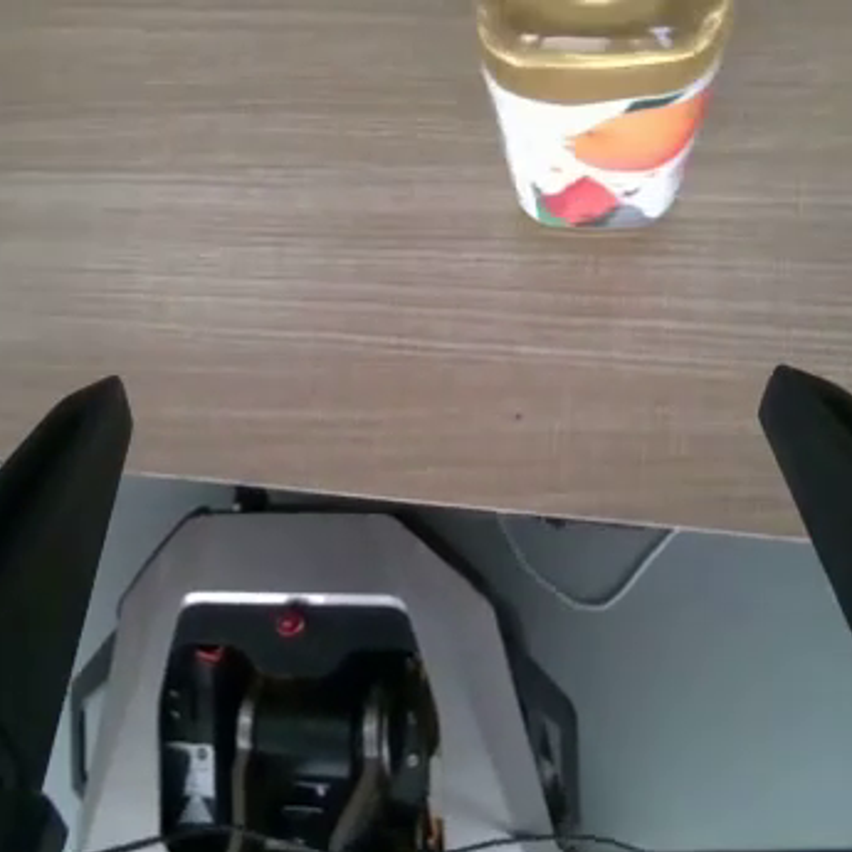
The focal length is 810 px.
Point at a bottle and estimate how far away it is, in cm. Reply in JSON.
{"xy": [601, 65], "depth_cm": 18.1}
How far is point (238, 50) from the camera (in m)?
0.364
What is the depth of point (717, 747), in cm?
98.3
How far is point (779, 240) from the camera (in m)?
0.310
